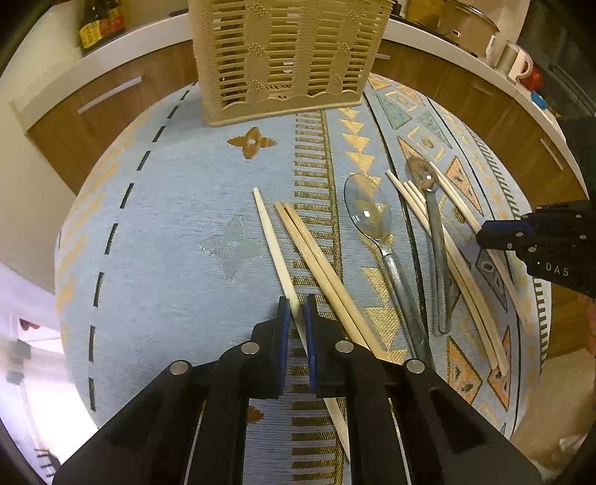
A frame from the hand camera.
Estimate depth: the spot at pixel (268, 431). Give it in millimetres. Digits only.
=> 101
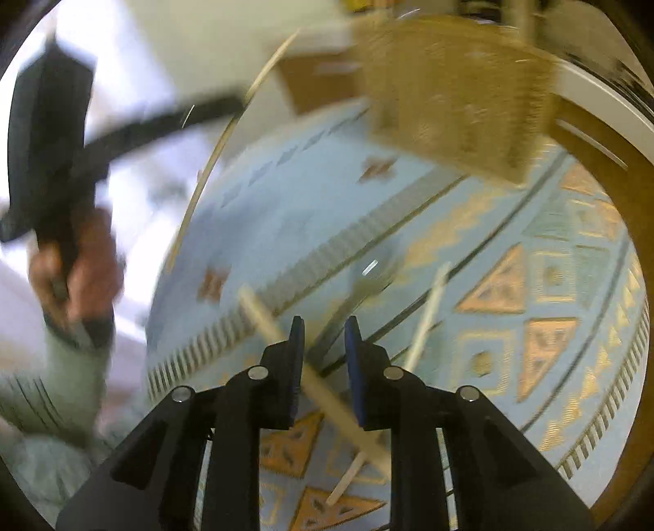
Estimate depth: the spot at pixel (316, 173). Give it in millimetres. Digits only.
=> 272
